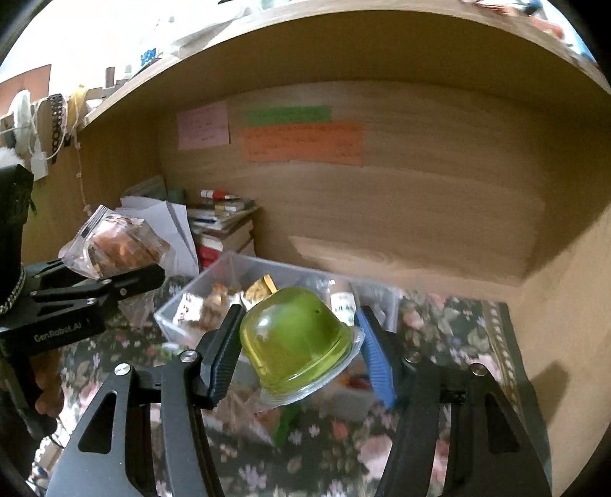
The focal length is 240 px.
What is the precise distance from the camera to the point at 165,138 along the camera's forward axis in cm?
43.2

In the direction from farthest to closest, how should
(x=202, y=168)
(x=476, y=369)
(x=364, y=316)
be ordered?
1. (x=202, y=168)
2. (x=364, y=316)
3. (x=476, y=369)

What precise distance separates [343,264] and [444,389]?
13.88 inches

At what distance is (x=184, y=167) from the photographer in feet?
1.473

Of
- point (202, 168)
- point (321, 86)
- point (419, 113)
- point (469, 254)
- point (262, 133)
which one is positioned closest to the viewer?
point (419, 113)

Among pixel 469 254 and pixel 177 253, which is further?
pixel 177 253

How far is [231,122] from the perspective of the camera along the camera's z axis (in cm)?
36.0

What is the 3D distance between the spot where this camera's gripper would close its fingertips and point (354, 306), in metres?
0.125

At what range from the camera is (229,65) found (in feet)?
0.576

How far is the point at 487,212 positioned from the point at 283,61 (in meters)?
0.334

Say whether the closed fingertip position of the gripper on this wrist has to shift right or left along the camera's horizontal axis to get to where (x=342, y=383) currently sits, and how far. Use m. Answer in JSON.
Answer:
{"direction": "right", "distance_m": 0.034}

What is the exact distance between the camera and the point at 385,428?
0.588 ft

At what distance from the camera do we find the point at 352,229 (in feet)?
1.225

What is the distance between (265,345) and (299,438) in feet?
0.536

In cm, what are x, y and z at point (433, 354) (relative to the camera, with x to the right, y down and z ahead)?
(17.4, 13.1, 25.1)

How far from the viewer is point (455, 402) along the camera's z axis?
0.057 m

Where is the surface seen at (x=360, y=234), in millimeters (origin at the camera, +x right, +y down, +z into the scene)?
(98, -30, 373)

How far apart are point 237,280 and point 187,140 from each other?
311 millimetres

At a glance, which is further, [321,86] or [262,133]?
[262,133]

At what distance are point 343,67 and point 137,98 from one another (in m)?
0.263

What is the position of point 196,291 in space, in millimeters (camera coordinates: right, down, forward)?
(-137, 51, 291)

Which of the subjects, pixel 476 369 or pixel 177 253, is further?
pixel 177 253

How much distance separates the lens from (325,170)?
344 millimetres

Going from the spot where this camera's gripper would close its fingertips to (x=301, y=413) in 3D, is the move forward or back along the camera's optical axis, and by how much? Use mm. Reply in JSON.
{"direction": "forward", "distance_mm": 74}

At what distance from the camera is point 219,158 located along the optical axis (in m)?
0.406

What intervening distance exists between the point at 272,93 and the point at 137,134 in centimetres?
32.7

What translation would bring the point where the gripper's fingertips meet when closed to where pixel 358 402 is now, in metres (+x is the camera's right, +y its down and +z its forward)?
(0.048, 0.089, 0.037)
